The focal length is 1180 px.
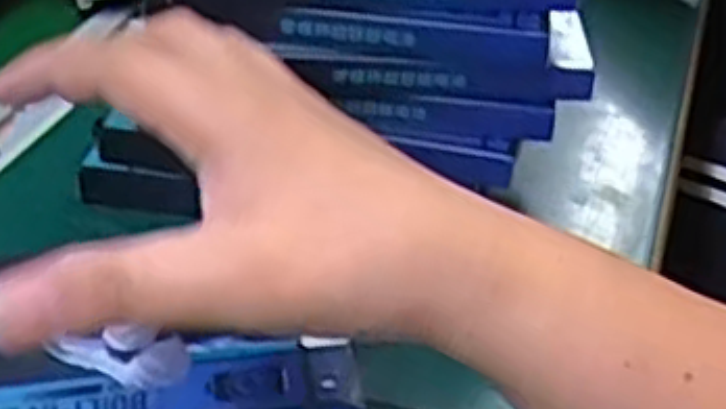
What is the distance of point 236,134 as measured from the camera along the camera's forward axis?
1.051 ft

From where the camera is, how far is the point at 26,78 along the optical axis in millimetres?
346

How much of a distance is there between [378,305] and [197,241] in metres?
0.047

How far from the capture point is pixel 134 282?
0.292 m

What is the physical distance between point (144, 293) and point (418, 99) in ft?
0.743

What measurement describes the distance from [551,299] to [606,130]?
1.036 ft

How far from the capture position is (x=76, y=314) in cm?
29.1

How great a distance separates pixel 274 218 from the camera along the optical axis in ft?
0.997

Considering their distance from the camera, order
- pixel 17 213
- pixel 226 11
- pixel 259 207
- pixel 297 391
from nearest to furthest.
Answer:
pixel 259 207, pixel 297 391, pixel 226 11, pixel 17 213

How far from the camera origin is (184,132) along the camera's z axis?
1.058ft

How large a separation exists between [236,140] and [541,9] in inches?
8.34

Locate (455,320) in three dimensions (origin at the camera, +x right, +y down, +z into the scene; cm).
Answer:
(2.4, 3.0, 31.1)

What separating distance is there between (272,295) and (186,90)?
6.5cm

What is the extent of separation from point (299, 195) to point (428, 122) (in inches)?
7.84

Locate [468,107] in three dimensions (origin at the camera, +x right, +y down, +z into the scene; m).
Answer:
(0.044, -0.041, 0.494)

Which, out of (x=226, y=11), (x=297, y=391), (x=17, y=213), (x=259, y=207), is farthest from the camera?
(x=17, y=213)

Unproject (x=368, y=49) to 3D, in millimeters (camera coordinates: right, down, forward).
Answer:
(2, -64, 486)

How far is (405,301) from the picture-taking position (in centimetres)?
30.3

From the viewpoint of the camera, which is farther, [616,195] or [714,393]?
[616,195]

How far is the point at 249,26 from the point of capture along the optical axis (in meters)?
0.486

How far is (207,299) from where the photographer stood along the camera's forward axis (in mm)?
295
